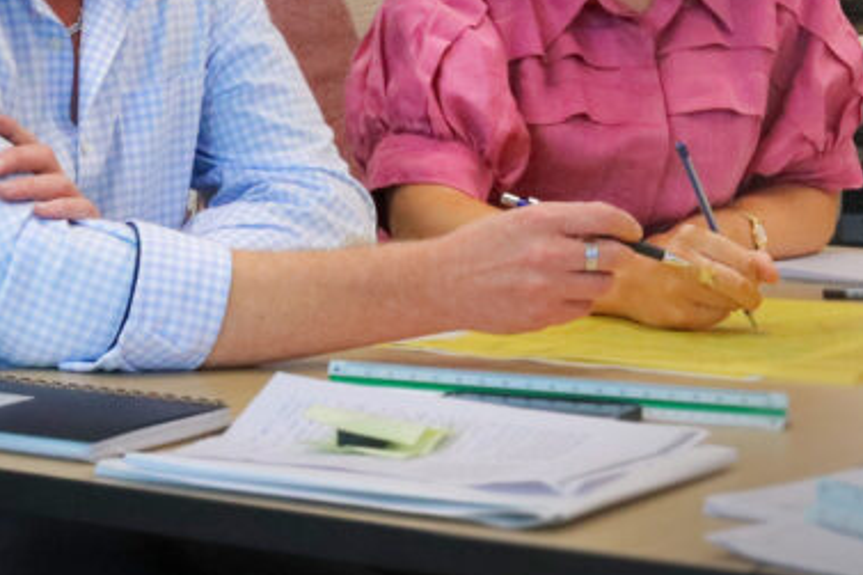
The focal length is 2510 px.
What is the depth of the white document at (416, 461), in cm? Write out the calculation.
Endpoints: (99, 473), (734, 453)
Actual size ≈ 33.0 cm
Size in pixels = √((734 - 99)² + (473 - 453)²) = 635 px
Depth = focal length · actual size / size in pixels = 2510 · 33.0 / 635 = 130.4 cm
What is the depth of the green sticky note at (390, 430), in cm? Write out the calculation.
Endpoints: (312, 417), (449, 431)
Actual size ≈ 7.4 cm
Size in pixels = √((449 - 312)² + (431 - 417)²) = 138 px
Depth = focal length · actual size / size in pixels = 2510 · 7.4 / 138 = 134.6 cm
